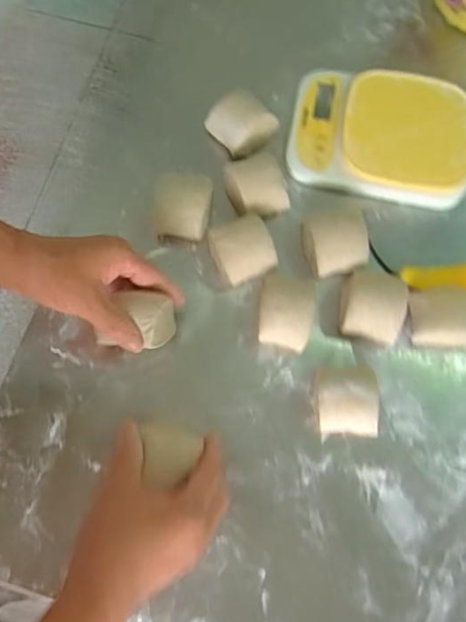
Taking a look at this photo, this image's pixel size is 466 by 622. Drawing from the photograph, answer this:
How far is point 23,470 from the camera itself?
0.461m

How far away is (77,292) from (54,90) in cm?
131.8

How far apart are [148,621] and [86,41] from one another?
1604mm

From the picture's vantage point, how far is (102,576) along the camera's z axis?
0.319 metres

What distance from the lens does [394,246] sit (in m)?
0.534

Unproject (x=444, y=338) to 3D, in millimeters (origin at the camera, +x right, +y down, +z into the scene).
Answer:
(208, 27, 496)

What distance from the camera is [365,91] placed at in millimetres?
540

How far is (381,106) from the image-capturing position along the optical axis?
535 mm

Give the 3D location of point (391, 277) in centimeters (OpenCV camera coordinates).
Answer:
(16.0, -3.3, 50.7)

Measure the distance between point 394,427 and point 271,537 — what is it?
0.516 feet

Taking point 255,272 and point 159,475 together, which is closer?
point 159,475

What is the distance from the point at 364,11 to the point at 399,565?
0.640 m

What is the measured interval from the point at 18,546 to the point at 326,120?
0.530 m

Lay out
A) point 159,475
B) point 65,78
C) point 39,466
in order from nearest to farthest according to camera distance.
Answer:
point 159,475 → point 39,466 → point 65,78

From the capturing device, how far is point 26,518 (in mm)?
450

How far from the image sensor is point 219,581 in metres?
0.439

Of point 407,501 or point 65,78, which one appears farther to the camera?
point 65,78

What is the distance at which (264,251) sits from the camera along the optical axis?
1.631ft

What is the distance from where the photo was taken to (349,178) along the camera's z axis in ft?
1.792

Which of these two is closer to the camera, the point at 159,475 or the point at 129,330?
the point at 159,475

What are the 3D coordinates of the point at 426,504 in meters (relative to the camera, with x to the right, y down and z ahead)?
(0.177, 0.177, 0.462)

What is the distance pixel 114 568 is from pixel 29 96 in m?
1.490

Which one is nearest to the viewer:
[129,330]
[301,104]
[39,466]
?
[129,330]
